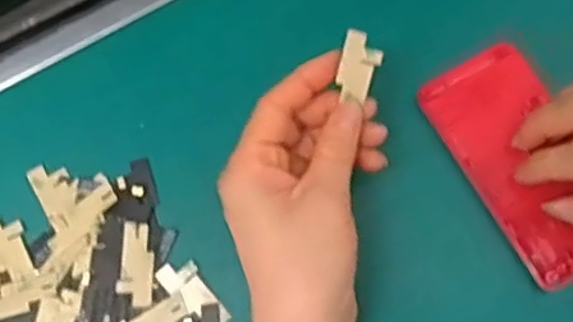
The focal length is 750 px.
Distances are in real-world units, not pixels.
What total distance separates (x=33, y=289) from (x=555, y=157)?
260 mm

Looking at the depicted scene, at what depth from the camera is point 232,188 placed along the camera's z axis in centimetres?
33.2

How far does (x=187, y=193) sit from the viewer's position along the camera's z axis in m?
0.394

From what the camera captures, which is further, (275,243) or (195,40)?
(195,40)

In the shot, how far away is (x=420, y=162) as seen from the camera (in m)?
0.384

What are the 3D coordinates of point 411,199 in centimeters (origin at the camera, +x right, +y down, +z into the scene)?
(6.4, 2.0, 38.0)

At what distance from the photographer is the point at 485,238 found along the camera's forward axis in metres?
0.375

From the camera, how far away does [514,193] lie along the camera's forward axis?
37.3 cm

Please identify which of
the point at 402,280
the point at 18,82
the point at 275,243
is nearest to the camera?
the point at 275,243

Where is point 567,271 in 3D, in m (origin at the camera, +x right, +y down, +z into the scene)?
(0.137, 0.054, 0.360)

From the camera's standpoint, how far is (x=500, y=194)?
0.374 metres

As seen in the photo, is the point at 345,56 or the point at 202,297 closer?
the point at 345,56

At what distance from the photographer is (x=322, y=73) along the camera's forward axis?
34.5cm

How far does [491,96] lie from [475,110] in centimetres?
1.2

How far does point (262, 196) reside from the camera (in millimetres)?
325

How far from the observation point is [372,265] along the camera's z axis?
37.6 cm

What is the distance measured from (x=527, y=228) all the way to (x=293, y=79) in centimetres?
13.9

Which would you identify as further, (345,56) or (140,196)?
(140,196)

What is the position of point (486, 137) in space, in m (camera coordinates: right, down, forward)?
(0.105, -0.012, 0.384)

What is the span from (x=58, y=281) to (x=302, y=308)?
5.39 inches

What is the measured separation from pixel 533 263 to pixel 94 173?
227 millimetres

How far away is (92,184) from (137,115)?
4.2 centimetres

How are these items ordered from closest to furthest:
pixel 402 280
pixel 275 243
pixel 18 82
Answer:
1. pixel 275 243
2. pixel 402 280
3. pixel 18 82
